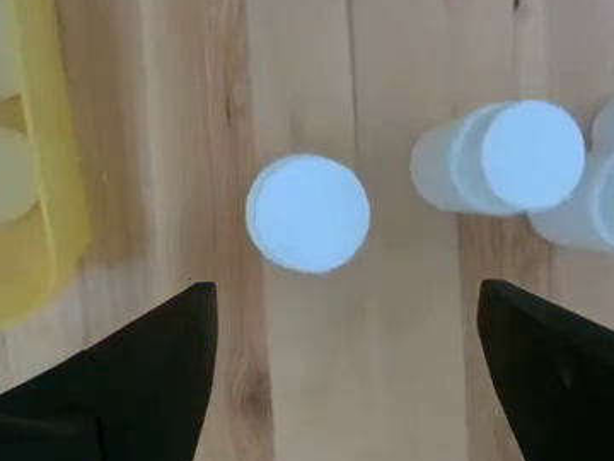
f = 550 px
Measured in 3D, the distance from the surface at [505, 21] to the surface at [485, 431] is 18.6 cm.
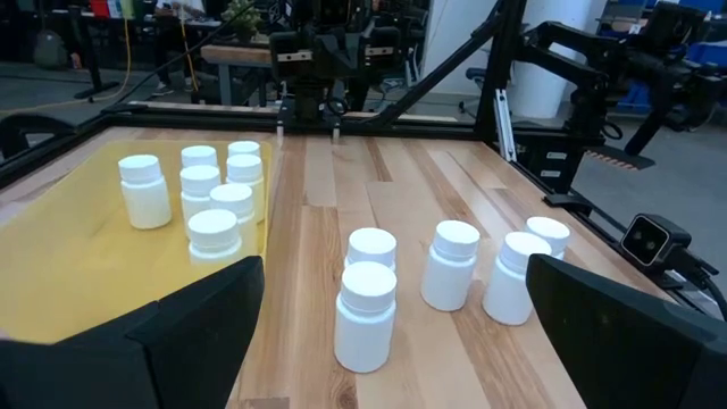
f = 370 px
Measured in 3D, the distance from the surface at [126, 36] to the surface at [178, 159] is 400.1 cm.
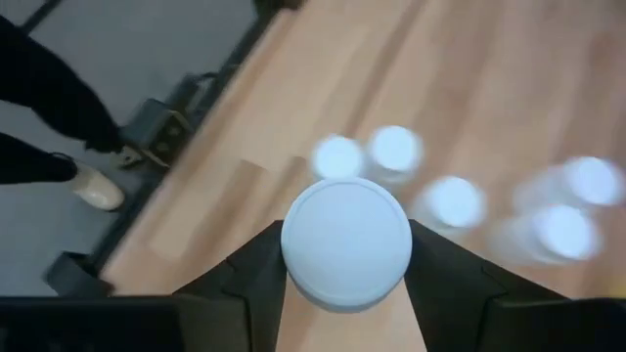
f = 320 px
Measured in 3D, the distance from the surface at [466, 138] to the surface at [363, 167] is 14.2 cm.
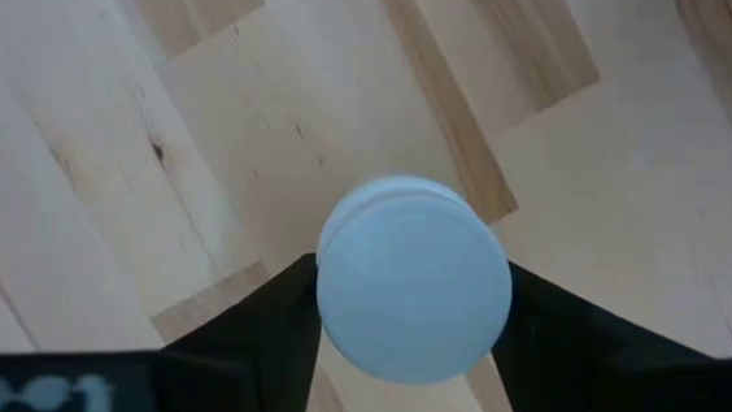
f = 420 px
Measured in 3D, the distance from the surface at [283, 363] to the surface at [382, 78] is 9.8 cm.
